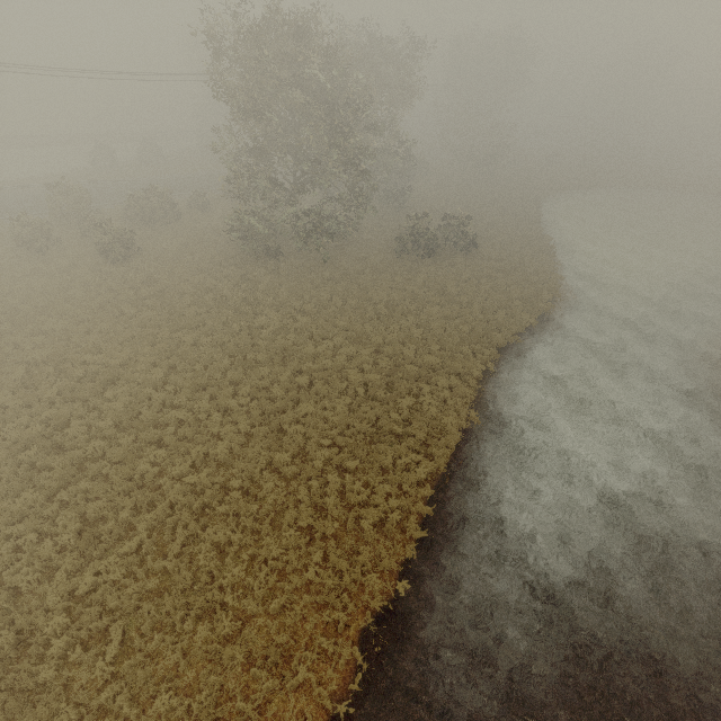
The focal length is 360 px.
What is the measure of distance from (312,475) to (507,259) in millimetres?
25626

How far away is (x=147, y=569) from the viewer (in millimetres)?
11102

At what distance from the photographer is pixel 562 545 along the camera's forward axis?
1256cm

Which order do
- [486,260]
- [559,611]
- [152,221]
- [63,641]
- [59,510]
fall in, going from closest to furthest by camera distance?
[63,641] < [559,611] < [59,510] < [486,260] < [152,221]

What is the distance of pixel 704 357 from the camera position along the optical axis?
2188 centimetres

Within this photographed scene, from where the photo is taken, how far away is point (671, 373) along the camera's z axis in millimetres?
20531

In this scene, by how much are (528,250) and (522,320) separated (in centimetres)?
1313

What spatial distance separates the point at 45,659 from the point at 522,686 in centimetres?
1225

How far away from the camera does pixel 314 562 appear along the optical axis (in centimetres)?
1153

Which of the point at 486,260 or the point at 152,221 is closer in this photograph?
the point at 486,260

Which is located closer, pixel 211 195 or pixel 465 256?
pixel 465 256

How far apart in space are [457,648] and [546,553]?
14.8 feet

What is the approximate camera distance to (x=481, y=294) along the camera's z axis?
84.2 ft

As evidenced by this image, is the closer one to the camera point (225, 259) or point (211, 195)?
point (225, 259)

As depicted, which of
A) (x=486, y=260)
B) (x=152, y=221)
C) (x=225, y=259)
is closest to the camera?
(x=225, y=259)

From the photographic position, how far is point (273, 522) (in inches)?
491

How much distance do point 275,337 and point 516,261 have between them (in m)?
21.5

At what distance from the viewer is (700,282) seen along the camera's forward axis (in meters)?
30.8

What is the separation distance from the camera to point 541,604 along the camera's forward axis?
36.4 feet
